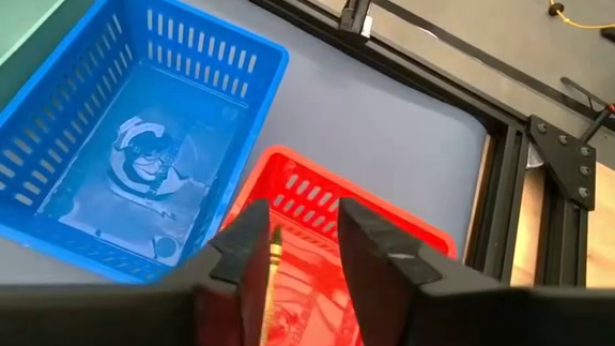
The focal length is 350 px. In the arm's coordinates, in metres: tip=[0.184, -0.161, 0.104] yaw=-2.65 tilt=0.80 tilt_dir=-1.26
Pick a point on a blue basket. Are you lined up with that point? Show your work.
Blue basket: pixel (96, 175)
Spot straight below the gripper: (258, 263)
Offset right in the picture ≈ -0.101 m
Offset up in the picture ≈ 0.048 m
Picture right, in the arm's axes = (cos(yaw), sin(yaw)) = (cos(-2.65), sin(-2.65)) = (-0.882, -0.472)
Picture up, in the arm's axes = (-sin(yaw), cos(yaw)) = (0.472, -0.882)
Move = offset right × picture right + offset up × picture up = -0.101 × (-0.882, -0.472) + 0.048 × (0.472, -0.882) = (0.112, 0.005) m
Goal = tip + move = (0.184, -0.161) + (0.112, 0.005) = (0.296, -0.156) m
Length of the move = √(0.112² + 0.005²) = 0.112 m
Lined up (within 0.02 m)? 0.112 ≥ 0.02, so no
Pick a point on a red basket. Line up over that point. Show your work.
Red basket: pixel (312, 322)
Spot straight below the gripper: (258, 263)
Offset right in the picture ≈ 0.032 m
Offset up in the picture ≈ -0.033 m
Picture right, in the arm's axes = (cos(yaw), sin(yaw)) = (cos(-2.65), sin(-2.65)) = (-0.882, -0.472)
Picture up, in the arm's axes = (-sin(yaw), cos(yaw)) = (0.472, -0.882)
Move = offset right × picture right + offset up × picture up = 0.032 × (-0.882, -0.472) + (-0.033) × (0.472, -0.882) = (-0.044, 0.014) m
Goal = tip + move = (0.184, -0.161) + (-0.044, 0.014) = (0.140, -0.147) m
Length of the move = √((-0.044)² + 0.014²) = 0.046 m
Lined up before the move (within 0.02 m)? 0.046 ≥ 0.02, so no
